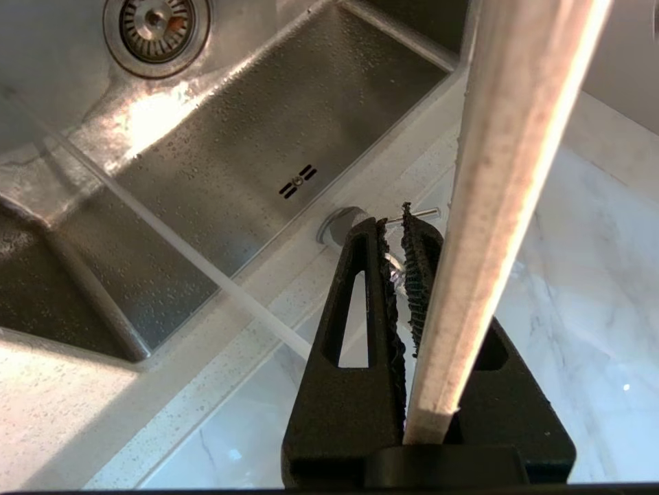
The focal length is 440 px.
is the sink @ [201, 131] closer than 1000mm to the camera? Yes
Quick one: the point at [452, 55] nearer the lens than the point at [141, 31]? No
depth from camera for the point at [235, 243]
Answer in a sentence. The z-distance from the camera to the point at [235, 243] is 499mm.
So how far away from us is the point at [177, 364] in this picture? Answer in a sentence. The z-distance from the camera to the point at [177, 364] is 477mm.
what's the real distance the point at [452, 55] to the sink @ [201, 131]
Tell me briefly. Straight-line distance, the point at [452, 55] to the sink @ [201, 131]: 327mm.
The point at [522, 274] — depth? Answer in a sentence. From the look of it, the point at [522, 274] is 547mm from the camera.
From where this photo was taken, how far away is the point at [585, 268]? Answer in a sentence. The camera is separated from the point at [585, 268] by 542mm.
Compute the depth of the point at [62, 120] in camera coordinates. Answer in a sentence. From where the picture was taken, the point at [62, 120] is about 452mm away.
